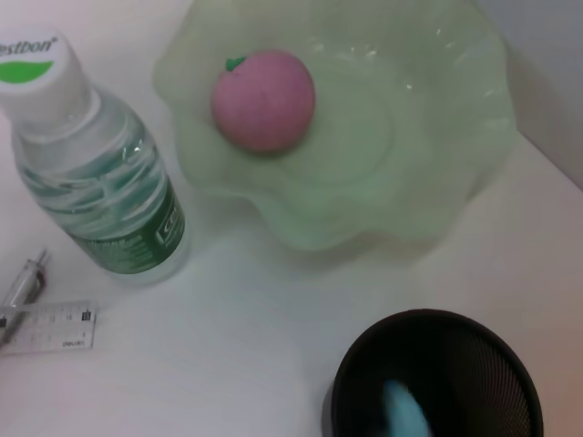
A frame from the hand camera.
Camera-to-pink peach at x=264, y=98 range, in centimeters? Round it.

33

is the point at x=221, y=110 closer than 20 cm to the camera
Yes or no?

no

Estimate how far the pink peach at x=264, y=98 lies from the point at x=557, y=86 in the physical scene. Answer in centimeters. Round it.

18

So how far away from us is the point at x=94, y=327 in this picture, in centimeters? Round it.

33

